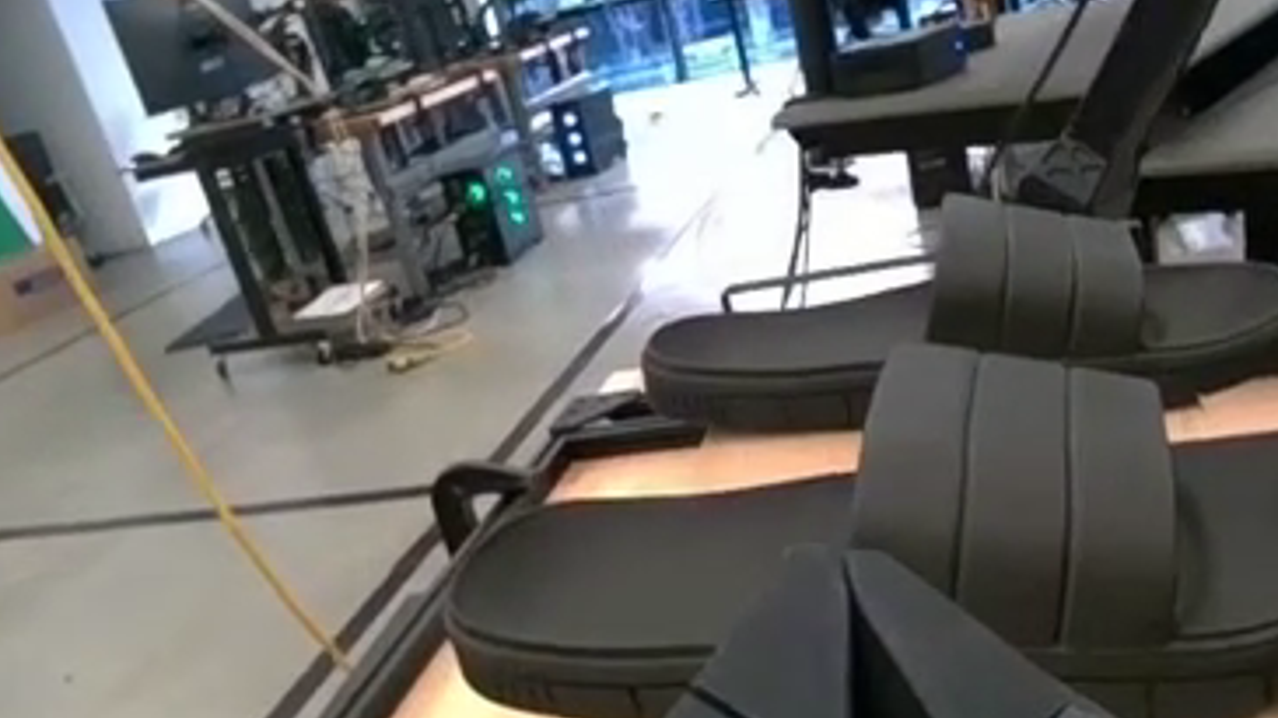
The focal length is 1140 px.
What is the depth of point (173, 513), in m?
2.90
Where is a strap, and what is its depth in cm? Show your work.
Pixel: (1041, 271)
Edges: (935, 268), (1143, 296)
Size in pixels = sqrt((1143 - 935)**2 + (296 - 268)**2) = 210 px
Actual size ~ 7.4 cm
Depth = focal length * actual size / size in pixels = 1140 * 7.4 / 210 = 40.2 cm
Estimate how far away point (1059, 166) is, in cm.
71.4
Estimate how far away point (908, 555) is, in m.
0.26
